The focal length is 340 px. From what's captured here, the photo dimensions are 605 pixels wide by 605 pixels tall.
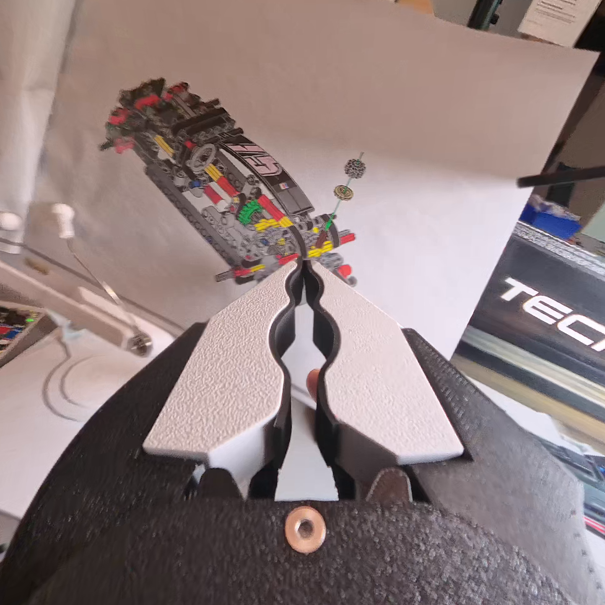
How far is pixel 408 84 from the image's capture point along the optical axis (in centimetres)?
15.2

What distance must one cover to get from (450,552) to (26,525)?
0.215ft

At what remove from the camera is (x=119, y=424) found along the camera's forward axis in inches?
2.75

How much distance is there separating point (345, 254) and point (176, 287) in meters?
0.092

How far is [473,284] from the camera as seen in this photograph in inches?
5.90

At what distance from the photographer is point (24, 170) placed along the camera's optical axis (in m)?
0.188

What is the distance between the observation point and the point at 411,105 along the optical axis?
15.3 centimetres

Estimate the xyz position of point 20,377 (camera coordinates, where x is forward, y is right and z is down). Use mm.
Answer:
(316, -256, 67)

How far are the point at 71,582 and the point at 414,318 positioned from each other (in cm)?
14.2

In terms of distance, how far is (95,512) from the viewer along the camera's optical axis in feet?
0.186

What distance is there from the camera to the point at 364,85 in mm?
156

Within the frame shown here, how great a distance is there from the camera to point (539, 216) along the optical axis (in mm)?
1315

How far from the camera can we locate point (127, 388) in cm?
7.8

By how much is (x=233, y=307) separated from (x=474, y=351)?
17.8cm

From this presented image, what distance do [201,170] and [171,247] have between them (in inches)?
1.72

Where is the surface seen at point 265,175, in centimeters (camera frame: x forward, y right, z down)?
(16.9, -1.8, -6.5)

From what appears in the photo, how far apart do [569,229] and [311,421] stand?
4.926ft

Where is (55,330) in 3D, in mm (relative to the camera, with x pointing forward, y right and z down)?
(366, -261, 29)
